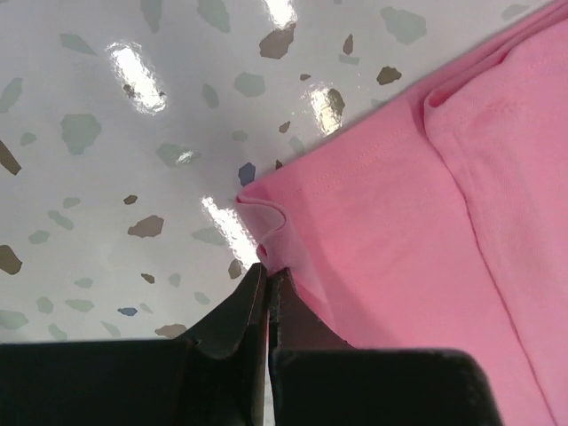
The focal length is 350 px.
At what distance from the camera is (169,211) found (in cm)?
18.9

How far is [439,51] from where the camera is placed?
172 millimetres

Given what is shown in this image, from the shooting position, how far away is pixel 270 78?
169 millimetres

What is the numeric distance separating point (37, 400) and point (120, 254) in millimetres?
181

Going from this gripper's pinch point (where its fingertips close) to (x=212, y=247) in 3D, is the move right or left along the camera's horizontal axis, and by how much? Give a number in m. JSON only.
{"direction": "left", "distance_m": 0.036}

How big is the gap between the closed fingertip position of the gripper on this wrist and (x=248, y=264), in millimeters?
61

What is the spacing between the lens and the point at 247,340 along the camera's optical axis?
7.4 centimetres

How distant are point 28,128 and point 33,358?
17.7 cm

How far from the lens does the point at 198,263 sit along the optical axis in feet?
0.667

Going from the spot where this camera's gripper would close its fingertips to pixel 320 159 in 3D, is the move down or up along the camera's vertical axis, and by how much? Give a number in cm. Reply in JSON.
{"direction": "up", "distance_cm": 5.5}

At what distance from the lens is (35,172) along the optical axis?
17.4cm

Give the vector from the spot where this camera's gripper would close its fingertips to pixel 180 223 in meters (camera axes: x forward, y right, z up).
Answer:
(0.045, -0.053, 0.020)

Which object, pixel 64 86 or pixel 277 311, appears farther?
pixel 64 86

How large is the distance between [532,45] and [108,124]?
21.6cm

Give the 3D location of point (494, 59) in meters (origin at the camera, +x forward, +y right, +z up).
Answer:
(0.173, 0.104, 0.079)

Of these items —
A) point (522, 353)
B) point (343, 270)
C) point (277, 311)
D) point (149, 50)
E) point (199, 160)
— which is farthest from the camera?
point (522, 353)

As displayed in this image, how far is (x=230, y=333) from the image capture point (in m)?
0.078

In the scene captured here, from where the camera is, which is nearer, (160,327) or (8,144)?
(8,144)

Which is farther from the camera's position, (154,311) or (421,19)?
(154,311)

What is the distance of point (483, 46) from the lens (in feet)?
0.567

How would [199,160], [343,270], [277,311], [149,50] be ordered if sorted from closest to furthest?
[277,311] < [149,50] < [199,160] < [343,270]

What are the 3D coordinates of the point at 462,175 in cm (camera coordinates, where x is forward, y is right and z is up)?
(19.6, 9.9, 2.3)

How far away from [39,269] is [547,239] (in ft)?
1.013

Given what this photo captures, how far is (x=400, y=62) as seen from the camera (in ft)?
0.566

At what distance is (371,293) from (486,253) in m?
0.078

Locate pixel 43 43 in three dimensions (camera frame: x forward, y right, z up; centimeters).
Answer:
(15.4, -11.1, 7.7)

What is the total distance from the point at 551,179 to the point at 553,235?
3.9 cm
